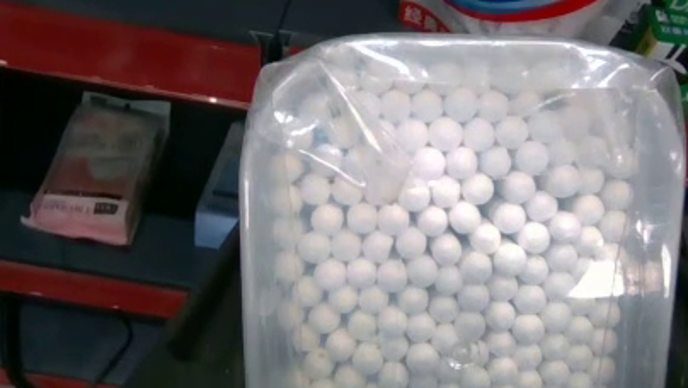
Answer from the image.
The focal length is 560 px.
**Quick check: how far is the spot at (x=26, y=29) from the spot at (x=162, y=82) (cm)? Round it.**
Around 8 centimetres

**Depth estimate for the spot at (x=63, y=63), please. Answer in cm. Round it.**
Around 34 centimetres

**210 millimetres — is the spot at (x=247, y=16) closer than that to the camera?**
No

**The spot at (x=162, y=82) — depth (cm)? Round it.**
Around 33 centimetres

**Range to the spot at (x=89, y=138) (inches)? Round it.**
Around 30 inches

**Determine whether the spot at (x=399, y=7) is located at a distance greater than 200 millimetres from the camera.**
Yes

